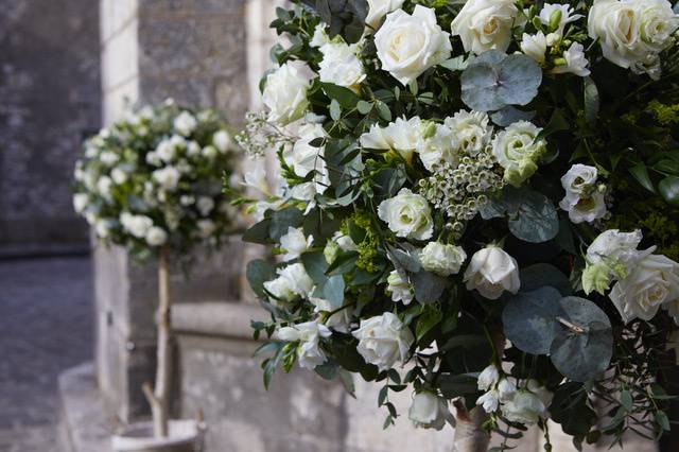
> Depth estimate for the large floral arrangement at (158, 180), please.
Roughly 4.2 m from the viewpoint.
> What's the range from the camera to the green leaf at (582, 341)?
Approximately 1.8 m.
> Measure the large floral arrangement at (158, 180) to the green leaf at (582, 341), straight line.
The distance is about 2.5 m.
> What depth would a depth sensor at the camera report for the point at (458, 332)?
1.9 m from the camera.
> How far back from the lens is the point at (554, 82)?
About 1.9 m from the camera.
